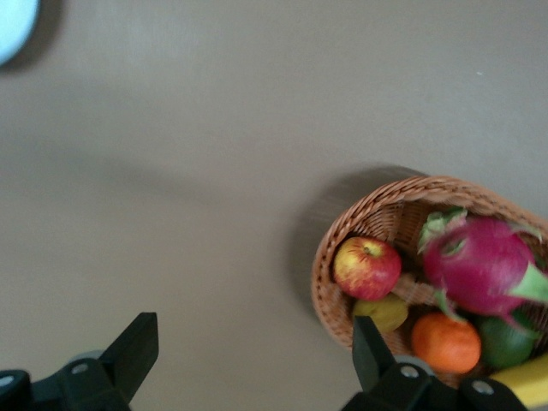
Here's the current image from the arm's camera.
What distance separates the apple at (x=368, y=263) from the camera? Tell me briefly. -> About 14 in.
Hey, how wide's the apple at (x=368, y=263)? Tell me briefly. -> Somewhere near 3 in.
